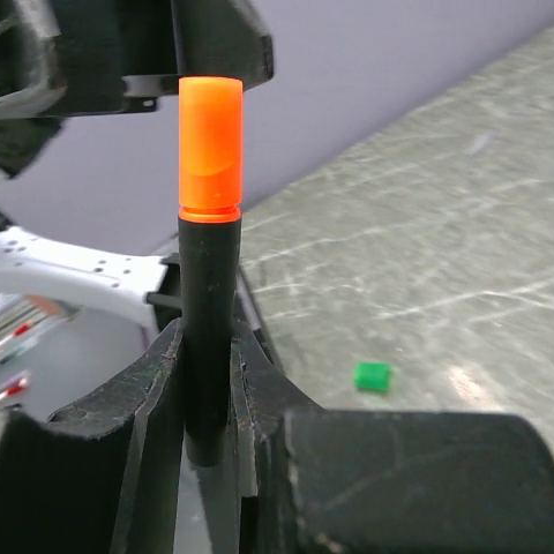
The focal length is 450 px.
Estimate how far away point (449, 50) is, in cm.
67.4
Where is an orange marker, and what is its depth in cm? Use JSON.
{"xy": [211, 118], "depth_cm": 10.2}
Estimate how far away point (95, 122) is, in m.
0.63
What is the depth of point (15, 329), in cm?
85.8
